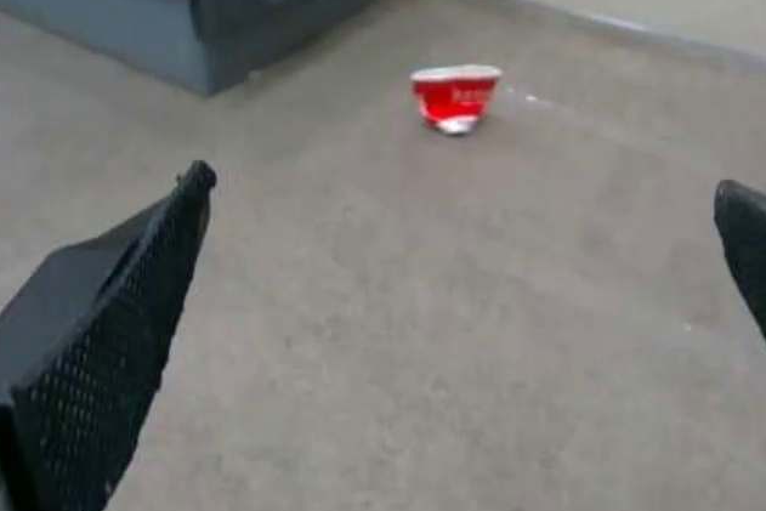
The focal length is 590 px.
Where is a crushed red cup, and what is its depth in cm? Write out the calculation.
Position in the image: (455, 95)
Edges: (416, 100), (489, 100)
Apparent size = 489 - 416 = 73 px
Physical size ≈ 12.9 cm
Depth = focal length · physical size / apparent size = 590 · 12.9 / 73 = 104.3 cm
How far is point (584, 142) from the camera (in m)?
1.058
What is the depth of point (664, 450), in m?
0.605
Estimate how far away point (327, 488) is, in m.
0.576
